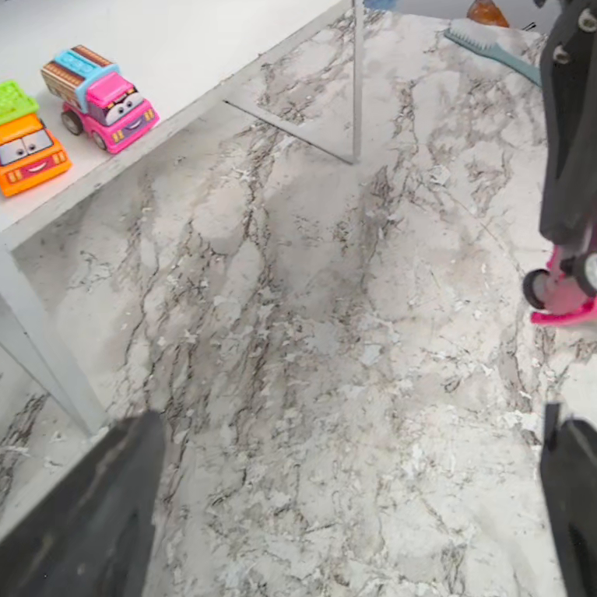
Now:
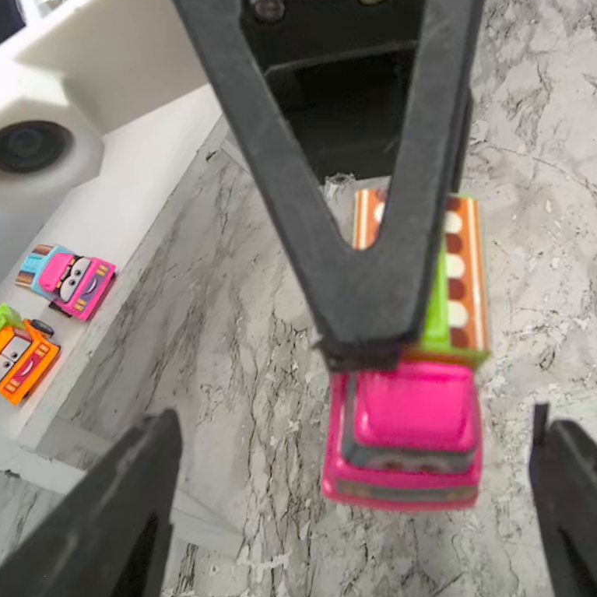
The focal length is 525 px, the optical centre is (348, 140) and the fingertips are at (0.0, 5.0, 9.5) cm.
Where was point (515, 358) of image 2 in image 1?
[425, 372]
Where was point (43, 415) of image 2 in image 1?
[34, 222]
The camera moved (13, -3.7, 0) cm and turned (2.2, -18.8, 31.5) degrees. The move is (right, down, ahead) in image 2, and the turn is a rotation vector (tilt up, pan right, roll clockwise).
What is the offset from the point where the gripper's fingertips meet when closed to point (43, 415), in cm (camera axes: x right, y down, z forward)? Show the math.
Match in image 1: (34, 222)
Lens distortion: small
Without the rotation = (34, 222) rotated by (-2.2, 18.8, -31.5) degrees = (308, 326)
Disparity in x = 308 - 43 = 265 px
Pixels from centre = 308 - 348 = -40 px
Depth = (focal length * move right - pixels from centre * move ahead) / disparity = (525 * 13 - (-40) * 0) / 265 = (6825 - 0) / 265 = 6825 / 265 = 25.8 cm
Right of the camera ~ -15.1 cm
Down from the camera ~ 12.6 cm
Offset = (right, down, depth) - fingertips = (-15.1, 12.6, 25.8) - (0.0, 5.0, 9.5) = (-15.1, 7.6, 16.3) cm
Would the fingertips close on that exact spot? no
